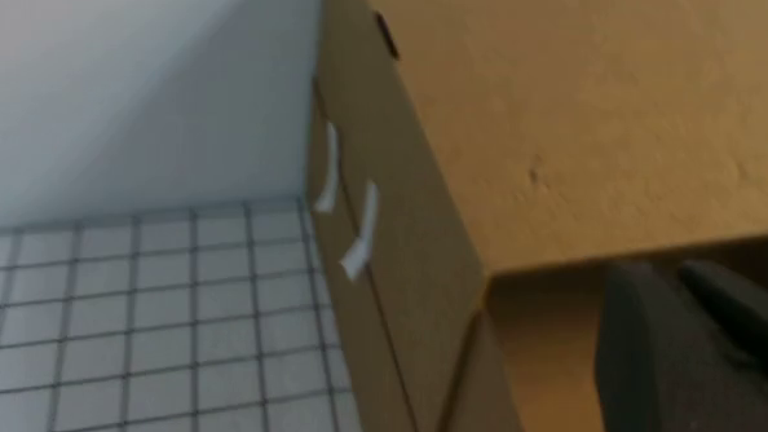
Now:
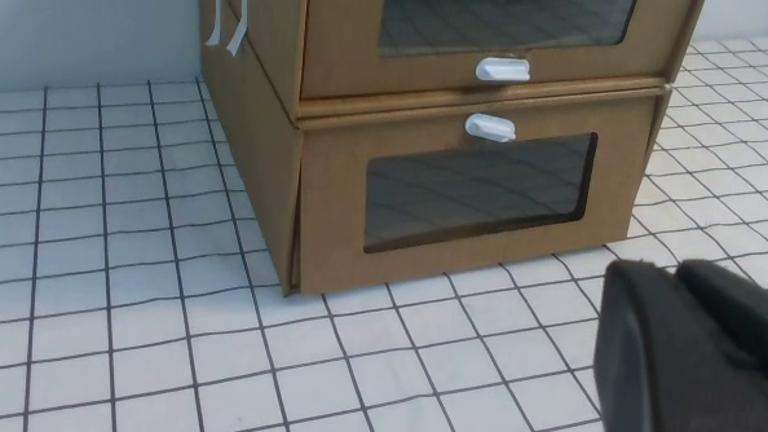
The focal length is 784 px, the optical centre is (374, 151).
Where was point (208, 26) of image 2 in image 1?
[314, 169]
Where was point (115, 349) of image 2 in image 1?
out of view
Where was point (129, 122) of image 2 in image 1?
[226, 274]
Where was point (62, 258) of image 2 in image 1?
out of view
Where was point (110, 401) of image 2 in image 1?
out of view
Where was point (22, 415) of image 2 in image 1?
out of view
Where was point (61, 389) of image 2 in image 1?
out of view
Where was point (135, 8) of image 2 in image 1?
[233, 135]
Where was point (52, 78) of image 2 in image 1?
[143, 204]
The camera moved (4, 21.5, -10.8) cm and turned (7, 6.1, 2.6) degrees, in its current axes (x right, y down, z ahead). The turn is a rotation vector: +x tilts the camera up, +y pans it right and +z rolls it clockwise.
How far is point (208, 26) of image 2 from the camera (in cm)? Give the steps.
In image 1: (314, 169)
Lens distortion: small
Corrected for the turn = (314, 169) rotated by (-7, -6.1, -2.6) degrees = (231, 271)
Shift in y = 271 − 26 = 245 px
Pixels from centre = 271 − 151 = 120 px
Depth = (focal length × move down − pixels from centre × move ahead) / shift = (784 × 21.5 − 120 × (-10.8)) / 245 = (16856 − (-1296)) / 245 = 18152 / 245 = 74.1 cm
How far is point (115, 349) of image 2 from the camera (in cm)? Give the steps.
In image 1: out of view, so can't triangulate
Estimated depth ≈ 50.0 cm
